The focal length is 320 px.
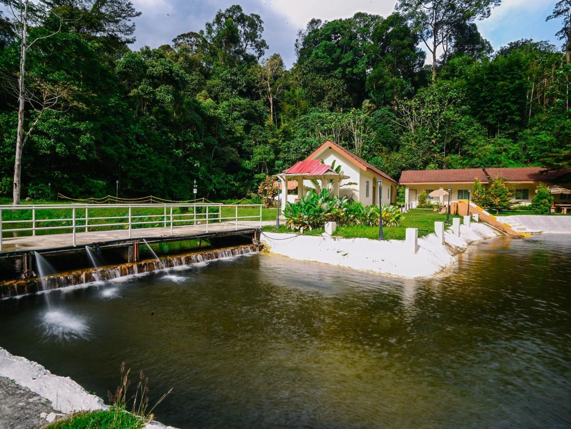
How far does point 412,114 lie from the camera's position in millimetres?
49161

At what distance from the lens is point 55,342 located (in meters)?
6.46

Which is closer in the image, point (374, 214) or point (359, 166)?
point (374, 214)

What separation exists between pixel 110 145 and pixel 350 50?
48.9 meters

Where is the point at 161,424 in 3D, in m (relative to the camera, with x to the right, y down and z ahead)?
(-1.37, 2.31, 3.51)

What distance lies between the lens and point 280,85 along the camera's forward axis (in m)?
61.8

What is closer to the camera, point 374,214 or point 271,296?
point 271,296

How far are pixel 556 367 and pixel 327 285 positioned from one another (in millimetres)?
6240

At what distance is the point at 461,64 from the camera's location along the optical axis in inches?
2199

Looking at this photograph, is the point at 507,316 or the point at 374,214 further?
the point at 374,214

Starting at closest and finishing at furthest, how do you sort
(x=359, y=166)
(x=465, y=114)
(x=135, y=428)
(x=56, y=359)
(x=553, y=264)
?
(x=135, y=428) → (x=56, y=359) → (x=553, y=264) → (x=359, y=166) → (x=465, y=114)

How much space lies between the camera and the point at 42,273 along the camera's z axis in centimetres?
980

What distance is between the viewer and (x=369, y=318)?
8.21 meters

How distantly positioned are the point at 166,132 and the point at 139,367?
121 ft

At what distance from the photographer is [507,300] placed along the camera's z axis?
392 inches

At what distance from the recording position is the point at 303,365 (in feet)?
19.4

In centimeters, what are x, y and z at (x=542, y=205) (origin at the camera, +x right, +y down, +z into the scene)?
(2485, -89, 3174)

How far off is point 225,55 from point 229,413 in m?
69.0

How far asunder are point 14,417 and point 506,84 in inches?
2387

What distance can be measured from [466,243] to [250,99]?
155 ft

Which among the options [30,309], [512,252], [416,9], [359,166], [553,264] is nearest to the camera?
[30,309]

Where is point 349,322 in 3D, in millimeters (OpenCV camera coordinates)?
(1579, 2647, 7958)

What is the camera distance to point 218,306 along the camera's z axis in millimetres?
8989
